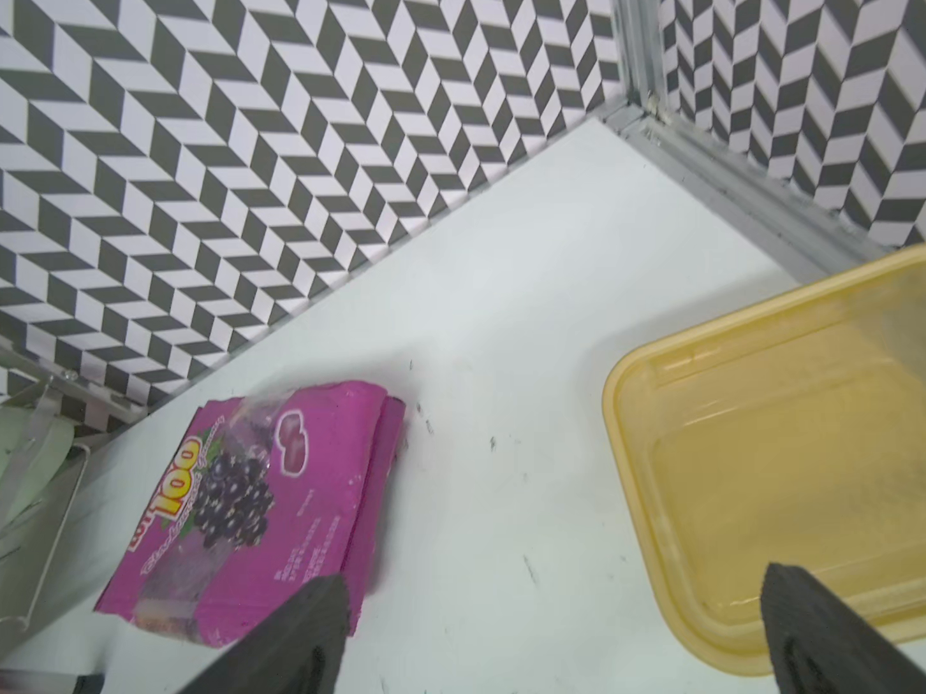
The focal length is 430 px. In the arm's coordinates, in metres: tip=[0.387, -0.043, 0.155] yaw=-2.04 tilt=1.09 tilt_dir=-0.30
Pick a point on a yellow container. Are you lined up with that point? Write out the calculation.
Yellow container: at (840, 445)
Going straight down, the gripper lands at: (622, 624)
Gap right in the image ≈ 0.115 m
Gap up in the image ≈ 0.067 m
Image right, in the arm's axes = (cos(yaw), sin(yaw)) = (cos(-2.04), sin(-2.04)) = (-0.452, -0.892)
Image up, in the arm's axes = (-sin(yaw), cos(yaw)) = (0.892, -0.452)
Move = gap right * image right + gap up * image up = 0.115 * (-0.452, -0.892) + 0.067 * (0.892, -0.452) = (0.008, -0.133) m
Goal = tip + move = (0.387, -0.043) + (0.008, -0.133) = (0.395, -0.176) m
Length of the move = sqrt(0.008^2 + (-0.133)^2) = 0.133 m
Lined up (within 0.02 m)? 0.133 >= 0.02, so no
